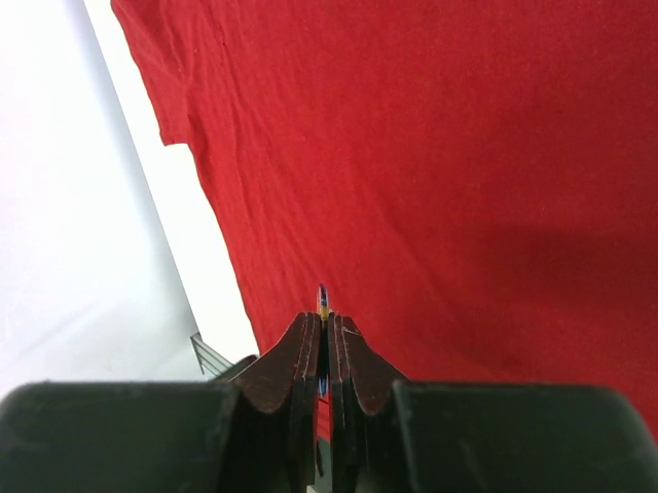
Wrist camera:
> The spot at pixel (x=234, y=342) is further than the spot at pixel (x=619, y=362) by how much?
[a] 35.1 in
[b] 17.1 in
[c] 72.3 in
[b]
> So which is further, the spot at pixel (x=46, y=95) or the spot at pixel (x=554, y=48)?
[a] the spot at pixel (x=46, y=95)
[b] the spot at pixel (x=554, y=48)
[a]
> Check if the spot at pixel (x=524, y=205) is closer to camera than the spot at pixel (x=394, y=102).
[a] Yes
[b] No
[a]
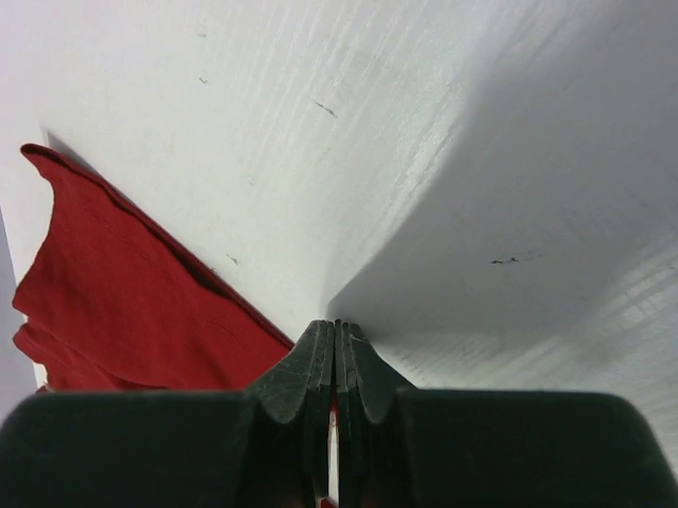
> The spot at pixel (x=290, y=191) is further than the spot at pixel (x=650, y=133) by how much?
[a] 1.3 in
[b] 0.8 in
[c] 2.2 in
[c]
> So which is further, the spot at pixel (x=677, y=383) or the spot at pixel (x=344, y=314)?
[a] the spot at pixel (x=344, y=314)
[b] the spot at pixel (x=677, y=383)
[a]
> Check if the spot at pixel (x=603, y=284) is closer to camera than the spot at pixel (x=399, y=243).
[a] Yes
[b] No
[a]
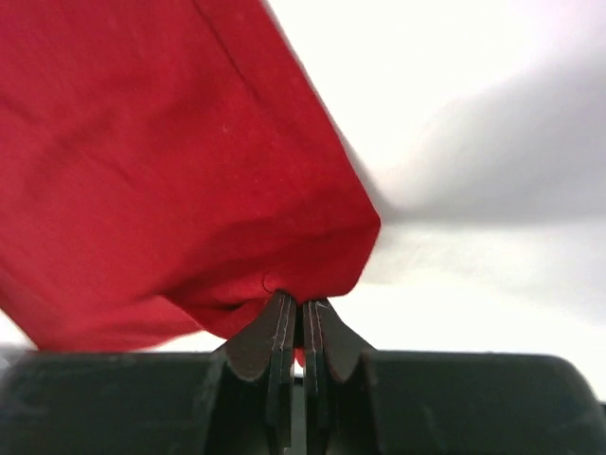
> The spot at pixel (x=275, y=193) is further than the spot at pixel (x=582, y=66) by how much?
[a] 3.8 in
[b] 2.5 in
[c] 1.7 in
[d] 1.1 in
[b]
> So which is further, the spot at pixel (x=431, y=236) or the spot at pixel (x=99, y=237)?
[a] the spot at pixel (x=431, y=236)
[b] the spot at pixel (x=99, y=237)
[b]
